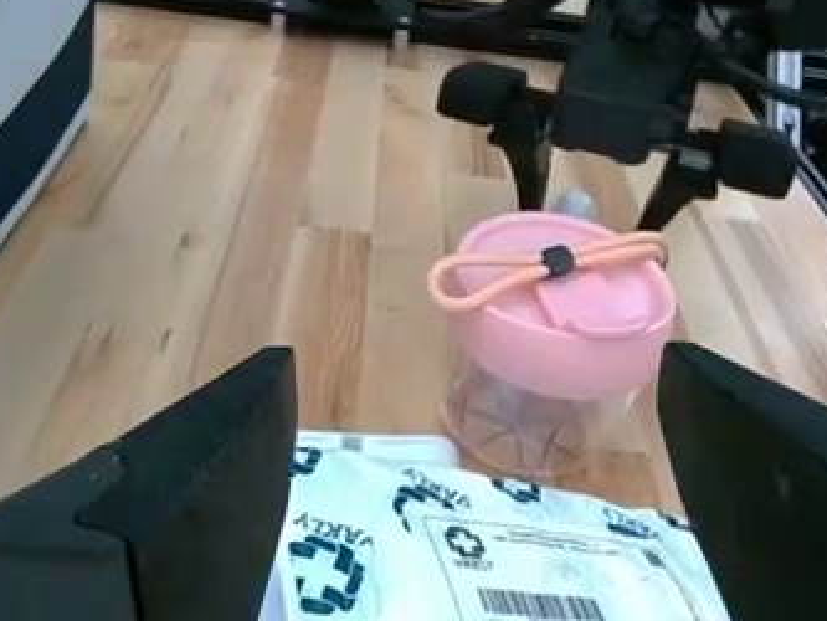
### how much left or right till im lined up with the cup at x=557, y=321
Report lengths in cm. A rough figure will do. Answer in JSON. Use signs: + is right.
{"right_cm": 4}

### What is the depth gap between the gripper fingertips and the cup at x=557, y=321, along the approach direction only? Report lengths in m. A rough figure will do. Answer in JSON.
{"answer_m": 0.18}

